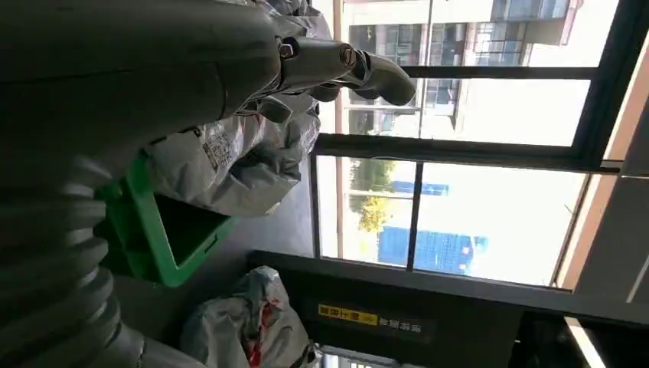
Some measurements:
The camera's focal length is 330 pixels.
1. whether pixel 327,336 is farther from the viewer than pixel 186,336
Yep
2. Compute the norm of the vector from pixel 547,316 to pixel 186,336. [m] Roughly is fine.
0.42 m
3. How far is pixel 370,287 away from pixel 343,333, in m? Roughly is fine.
0.09 m
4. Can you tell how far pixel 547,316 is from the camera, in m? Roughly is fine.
0.40 m
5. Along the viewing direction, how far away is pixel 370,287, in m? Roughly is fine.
0.45 m
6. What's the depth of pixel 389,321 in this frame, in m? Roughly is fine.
0.46 m
